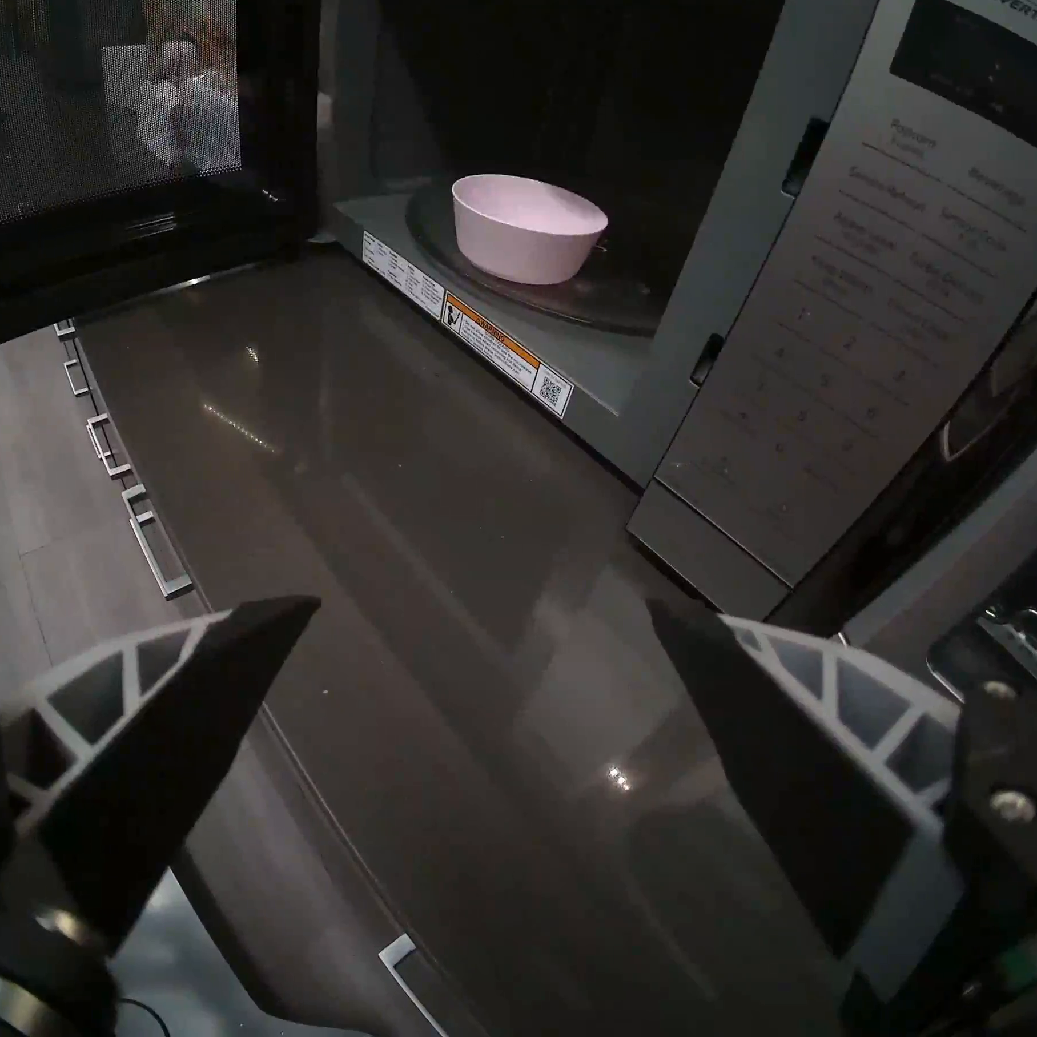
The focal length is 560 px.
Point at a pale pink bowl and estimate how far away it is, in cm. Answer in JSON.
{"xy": [529, 232], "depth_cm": 36.6}
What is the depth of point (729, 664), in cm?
8.5
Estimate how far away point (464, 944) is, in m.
0.176
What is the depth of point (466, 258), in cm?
42.2
